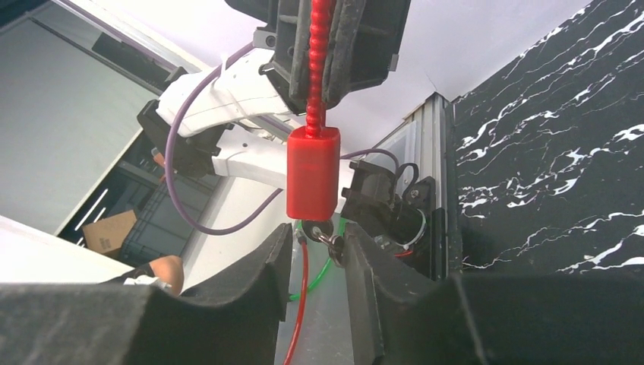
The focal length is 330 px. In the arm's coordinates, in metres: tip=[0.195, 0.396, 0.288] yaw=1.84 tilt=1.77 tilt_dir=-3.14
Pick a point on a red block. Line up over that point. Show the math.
Red block: at (311, 152)
Going straight down, the gripper lands: below the image
Gap right in the image ≈ 0.034 m
Gap up in the image ≈ -0.015 m (measured parallel to the ground, though from here the point appears above the landing spot)
Image right, in the arm's axes = (cos(yaw), sin(yaw)) = (cos(1.84), sin(1.84)) = (-0.266, 0.964)
Image up, in the arm's axes = (-sin(yaw), cos(yaw)) = (-0.964, -0.266)
Move = gap right × image right + gap up × image up = 0.034 × (-0.266, 0.964) + (-0.015) × (-0.964, -0.266) = (0.005, 0.037) m
Goal = tip + move = (0.195, 0.396) + (0.005, 0.037) = (0.200, 0.433) m
Distance to move = √(0.005² + 0.037²) = 0.037 m
Lined up before moving (within 0.02 m)? 0.037 ≥ 0.02, so no
